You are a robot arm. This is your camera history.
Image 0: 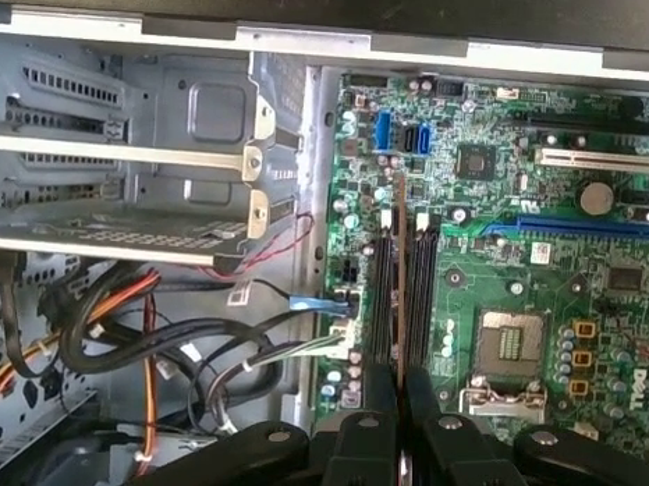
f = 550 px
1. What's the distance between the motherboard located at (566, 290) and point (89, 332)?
0.281 m.
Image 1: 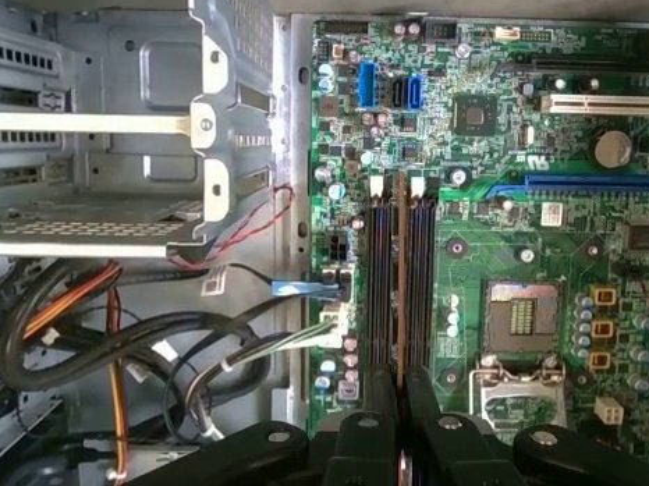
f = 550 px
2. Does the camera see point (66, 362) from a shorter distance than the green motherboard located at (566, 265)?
Yes.
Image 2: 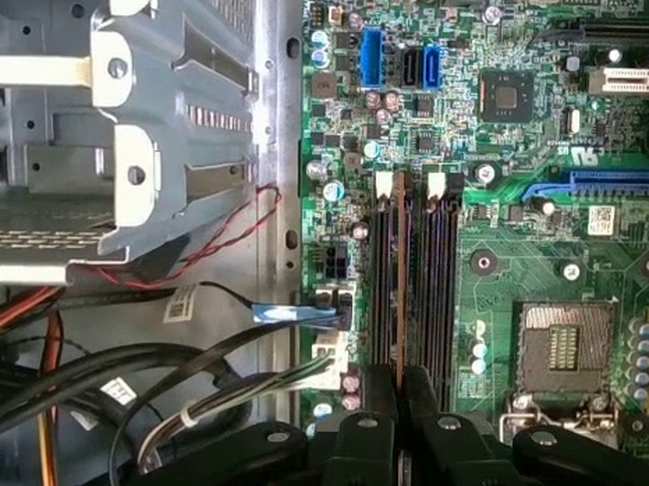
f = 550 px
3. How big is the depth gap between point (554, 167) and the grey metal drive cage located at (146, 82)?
0.127 m.
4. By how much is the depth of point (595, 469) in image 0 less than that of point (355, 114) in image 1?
0.194 m.
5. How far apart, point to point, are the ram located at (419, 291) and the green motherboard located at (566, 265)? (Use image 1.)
0.083 m.
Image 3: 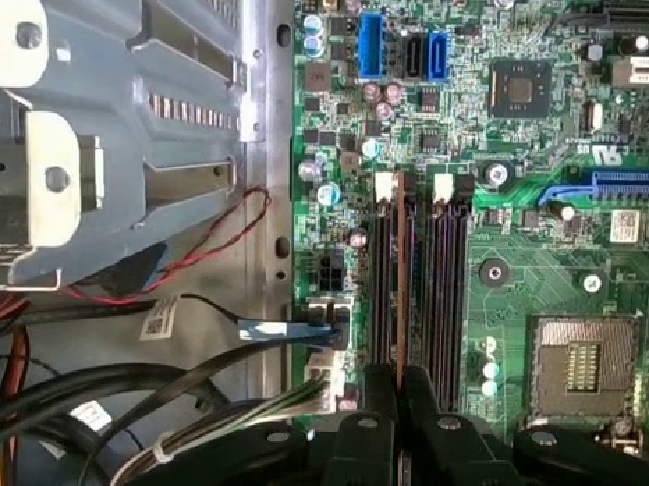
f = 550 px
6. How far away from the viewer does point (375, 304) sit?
0.215 m.
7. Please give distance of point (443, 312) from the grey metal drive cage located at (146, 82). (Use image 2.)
0.171 m.
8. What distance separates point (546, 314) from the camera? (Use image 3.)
0.219 m.
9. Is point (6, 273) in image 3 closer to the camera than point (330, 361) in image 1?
Yes.
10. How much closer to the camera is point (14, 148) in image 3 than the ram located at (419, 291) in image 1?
0.069 m.
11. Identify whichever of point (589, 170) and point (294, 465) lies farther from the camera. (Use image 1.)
Point (589, 170).
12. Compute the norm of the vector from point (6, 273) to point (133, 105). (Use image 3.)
0.038 m.
